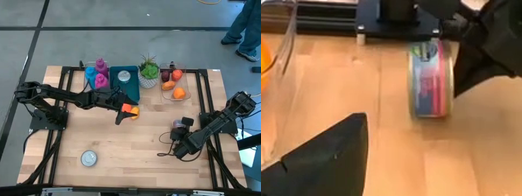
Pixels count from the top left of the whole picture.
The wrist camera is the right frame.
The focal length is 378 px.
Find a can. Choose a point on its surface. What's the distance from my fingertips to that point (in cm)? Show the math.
Where the fingertips would meet: pixel (458, 130), depth ≈ 11.0 cm
Can: pixel (429, 79), depth ≈ 40.2 cm
Ahead = object depth - fingertip depth = 40.2 - 11.0 = 29.2 cm
Right of the fingertips ≈ -0.4 cm
Down from the fingertips ≈ -0.3 cm
Distance = √(ahead² + right² + down²) = √(29.2² + (-0.4)² + (-0.3)²) = 29.2 cm
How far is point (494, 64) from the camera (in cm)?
39.2
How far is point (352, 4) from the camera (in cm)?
61.2
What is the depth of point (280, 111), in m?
0.416
